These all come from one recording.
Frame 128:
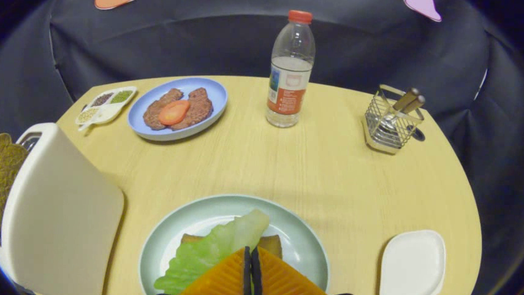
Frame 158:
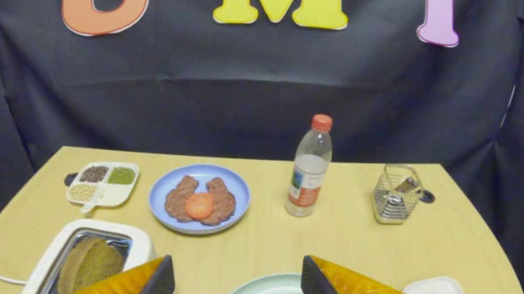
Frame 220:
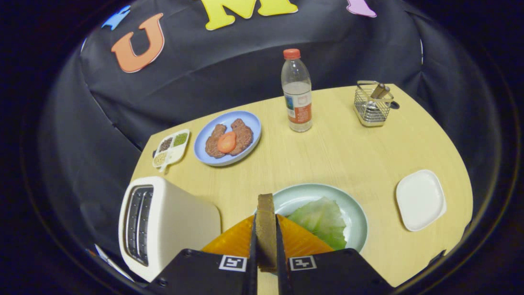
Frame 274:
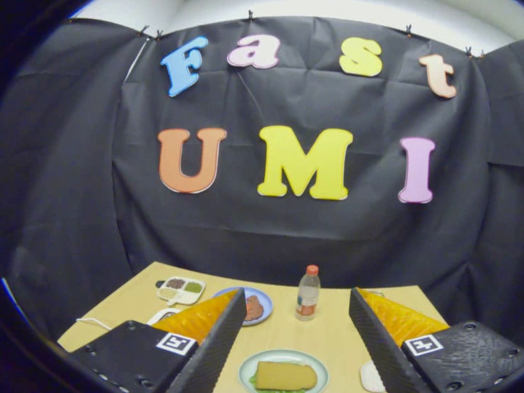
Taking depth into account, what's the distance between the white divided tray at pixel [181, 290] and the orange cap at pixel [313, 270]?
Best guess: 478 mm.
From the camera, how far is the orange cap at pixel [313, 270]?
About 529 mm from the camera.
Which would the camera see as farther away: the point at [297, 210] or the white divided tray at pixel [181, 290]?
The point at [297, 210], by depth.
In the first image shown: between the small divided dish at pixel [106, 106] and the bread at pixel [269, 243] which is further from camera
The farther one is the small divided dish.
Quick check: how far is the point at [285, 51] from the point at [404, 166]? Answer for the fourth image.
About 754 mm, straight-line.
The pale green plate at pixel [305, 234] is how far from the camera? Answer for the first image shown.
I'd say 192 mm.
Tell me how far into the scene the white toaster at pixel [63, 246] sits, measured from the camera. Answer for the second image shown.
Depth: 220 mm.
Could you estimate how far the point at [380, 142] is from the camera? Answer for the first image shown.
321 mm, roughly.
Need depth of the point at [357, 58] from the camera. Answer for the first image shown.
The point at [357, 58] sits about 529 mm away.
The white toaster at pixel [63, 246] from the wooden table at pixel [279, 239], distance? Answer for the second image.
About 365 mm, straight-line.
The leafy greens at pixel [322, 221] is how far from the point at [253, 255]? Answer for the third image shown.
Somewhere around 179 mm.
